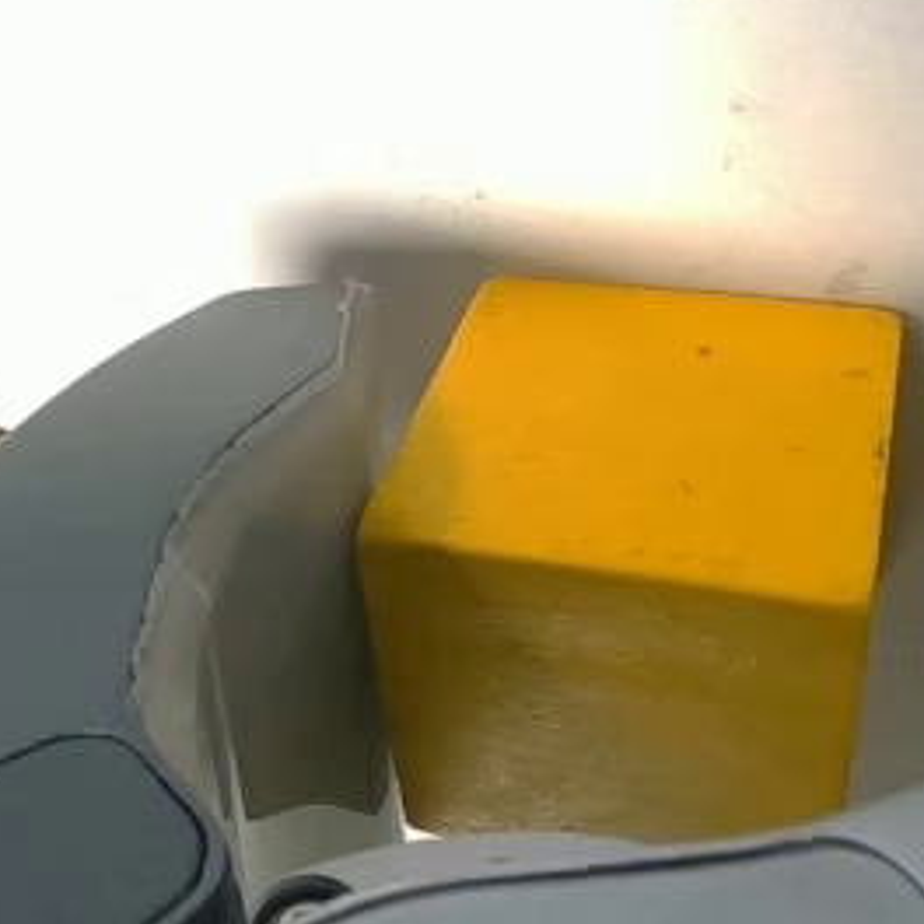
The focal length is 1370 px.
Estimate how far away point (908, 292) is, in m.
0.125
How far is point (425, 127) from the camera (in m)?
0.132
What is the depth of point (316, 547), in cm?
10.7
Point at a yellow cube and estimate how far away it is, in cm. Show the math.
Pixel: (617, 544)
Edges: (358, 544), (874, 587)
Size in the image = sqrt((874 - 358)^2 + (587 - 544)^2) = 518 px
Actual size: about 3.9 cm
Distance = focal length * actual size / size in the image = 1370 * 3.9 / 518 = 10.3 cm
